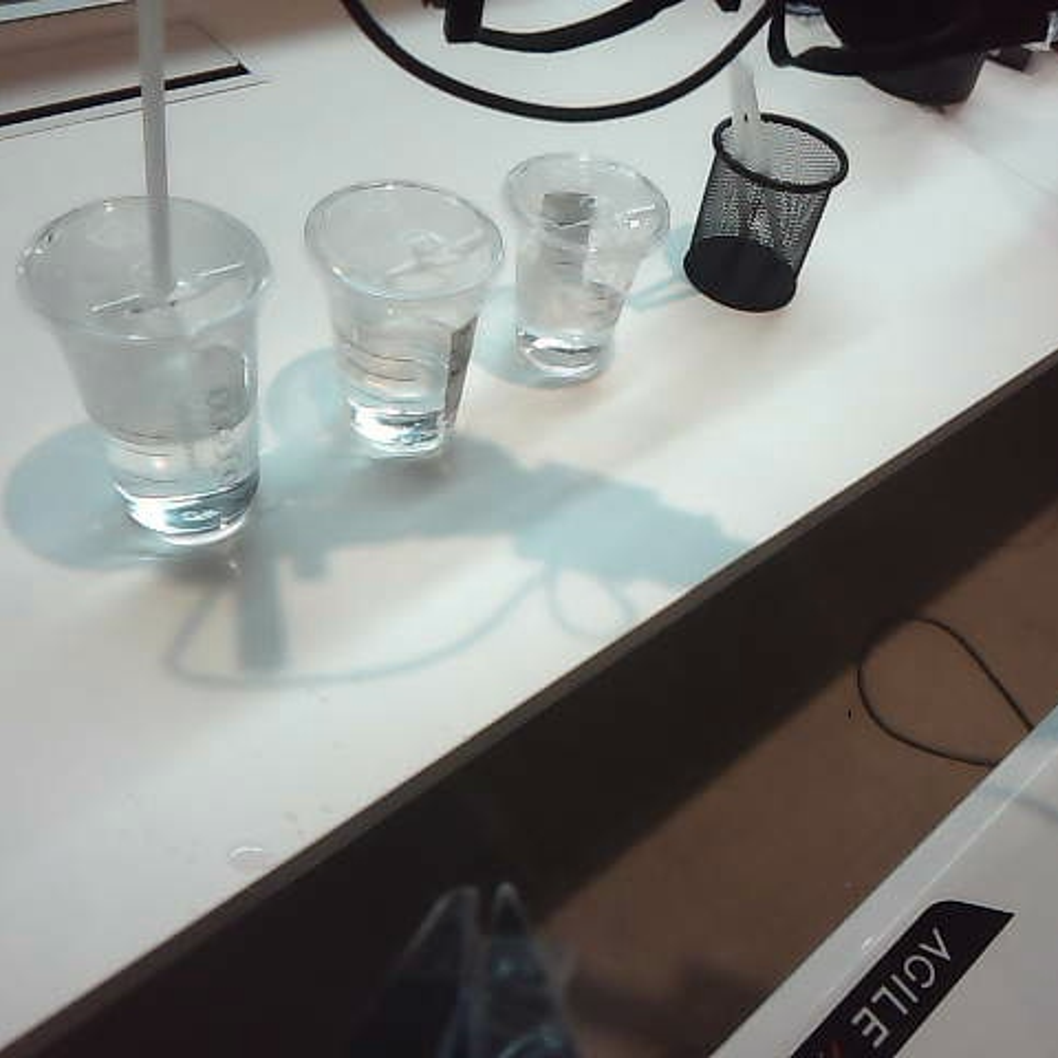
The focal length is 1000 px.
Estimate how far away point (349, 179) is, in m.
0.73
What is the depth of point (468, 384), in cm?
61.5
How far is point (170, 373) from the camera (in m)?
0.41
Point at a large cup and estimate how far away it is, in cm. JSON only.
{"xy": [162, 364], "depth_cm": 40.6}
